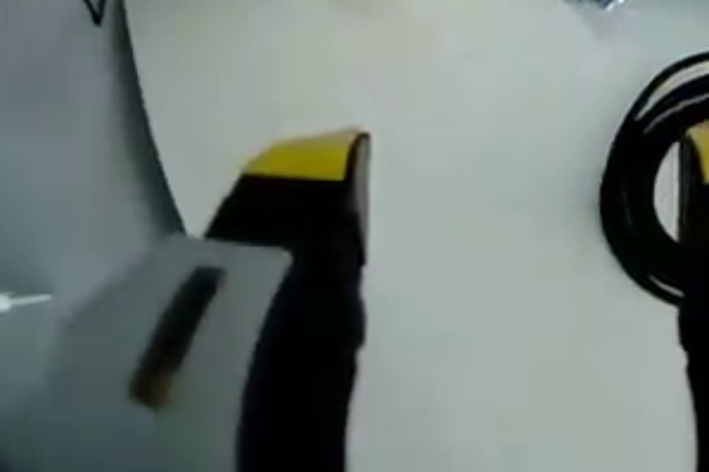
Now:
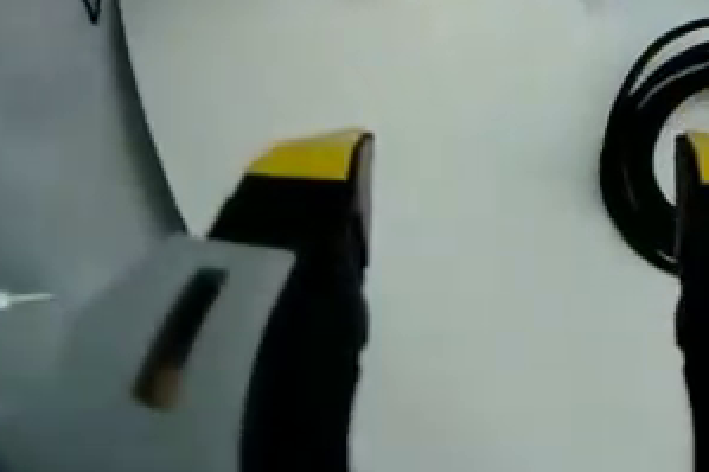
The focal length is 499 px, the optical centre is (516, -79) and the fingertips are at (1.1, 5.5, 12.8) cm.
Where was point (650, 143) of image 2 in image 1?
[652, 174]
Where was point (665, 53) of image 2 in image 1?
[671, 83]
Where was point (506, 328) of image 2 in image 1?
[502, 346]
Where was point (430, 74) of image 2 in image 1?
[435, 91]
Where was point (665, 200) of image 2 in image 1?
[663, 229]
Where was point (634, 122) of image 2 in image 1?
[637, 148]
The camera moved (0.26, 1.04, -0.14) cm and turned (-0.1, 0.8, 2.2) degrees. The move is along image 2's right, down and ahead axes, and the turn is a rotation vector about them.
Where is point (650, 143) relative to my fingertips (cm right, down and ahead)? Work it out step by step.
Match in image 1: (652, 174)
Lens distortion: too large to triangulate
Depth by eye: about 18.3 cm
Right of the camera: about 5.5 cm
Down from the camera: about 9.0 cm
From the fingertips = (right, down, depth) - fingertips = (5.5, 9.0, 18.3) - (1.1, 5.5, 12.8) = (4.4, 3.5, 5.5) cm
Between the fingers? no
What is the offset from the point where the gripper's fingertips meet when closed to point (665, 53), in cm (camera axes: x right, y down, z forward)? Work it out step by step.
Match in image 1: (671, 83)
Lens distortion: too large to triangulate
Depth by eye: about 22.2 cm
Right of the camera: about 7.0 cm
Down from the camera: about 6.2 cm
From the fingertips = (right, down, depth) - fingertips = (7.0, 6.2, 22.2) - (1.1, 5.5, 12.8) = (5.9, 0.7, 9.4) cm
Between the fingers? no
